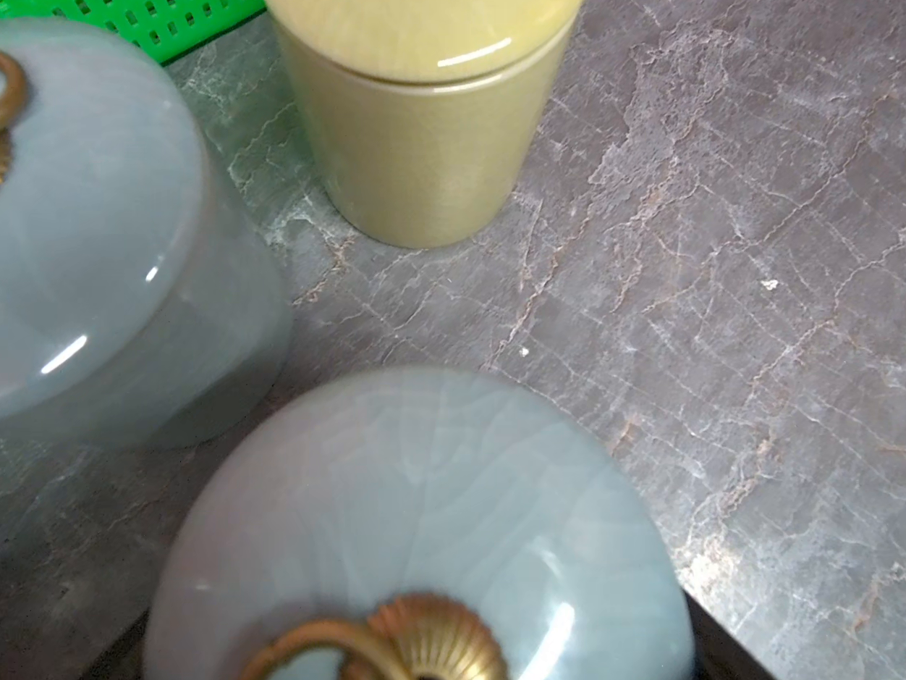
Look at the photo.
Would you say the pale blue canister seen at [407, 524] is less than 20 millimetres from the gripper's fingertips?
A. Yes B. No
B.
